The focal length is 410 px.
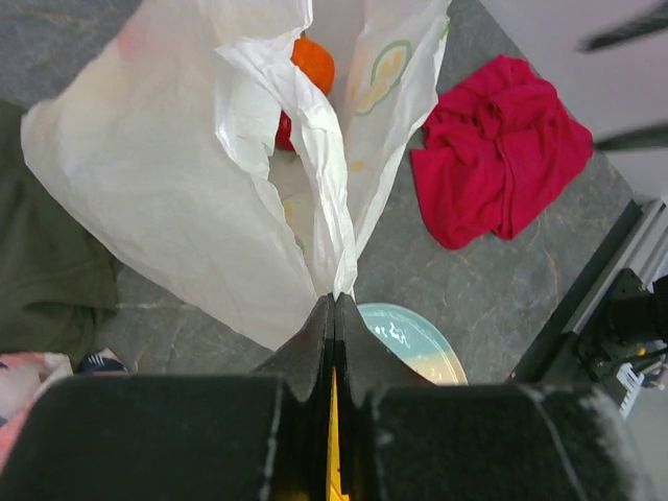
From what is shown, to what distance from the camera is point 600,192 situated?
68.0 cm

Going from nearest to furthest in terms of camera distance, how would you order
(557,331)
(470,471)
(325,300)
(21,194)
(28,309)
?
(470,471) < (325,300) < (28,309) < (21,194) < (557,331)

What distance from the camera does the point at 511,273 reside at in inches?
21.54

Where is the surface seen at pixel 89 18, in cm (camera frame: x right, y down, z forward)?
(-26.9, -25.0, 43.4)

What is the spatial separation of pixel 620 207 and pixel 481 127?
0.312 metres

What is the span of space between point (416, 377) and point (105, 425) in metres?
0.059

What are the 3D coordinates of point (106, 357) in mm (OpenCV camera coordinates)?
(-192, 87, 334)

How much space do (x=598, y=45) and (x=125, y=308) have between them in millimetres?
378

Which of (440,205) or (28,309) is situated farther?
(440,205)

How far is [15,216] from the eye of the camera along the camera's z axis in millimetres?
323

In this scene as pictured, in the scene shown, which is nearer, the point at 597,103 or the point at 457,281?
the point at 457,281

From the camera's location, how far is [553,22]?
0.690 m

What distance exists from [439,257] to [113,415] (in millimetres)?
500

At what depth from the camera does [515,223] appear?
563mm

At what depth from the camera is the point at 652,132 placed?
0.143 m

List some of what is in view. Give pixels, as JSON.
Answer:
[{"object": "plastic bag", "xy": [168, 187]}]

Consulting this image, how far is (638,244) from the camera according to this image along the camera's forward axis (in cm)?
67.3

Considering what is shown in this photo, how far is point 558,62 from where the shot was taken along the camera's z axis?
716 millimetres
